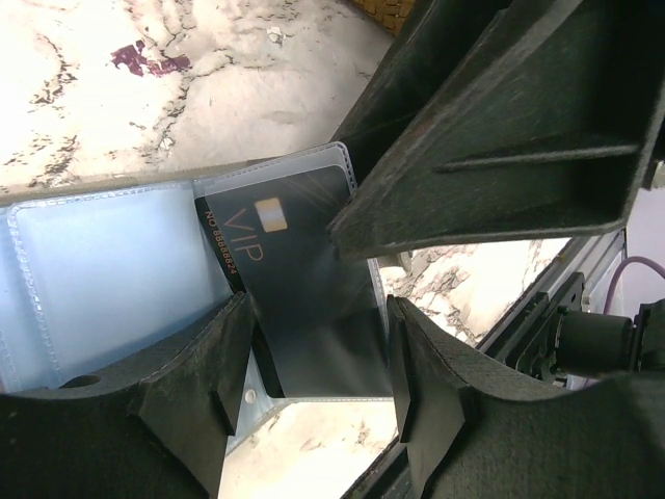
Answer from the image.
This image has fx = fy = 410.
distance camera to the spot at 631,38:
9 cm.
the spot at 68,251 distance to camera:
11 cm.
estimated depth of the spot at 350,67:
20 cm.
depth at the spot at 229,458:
16 cm.
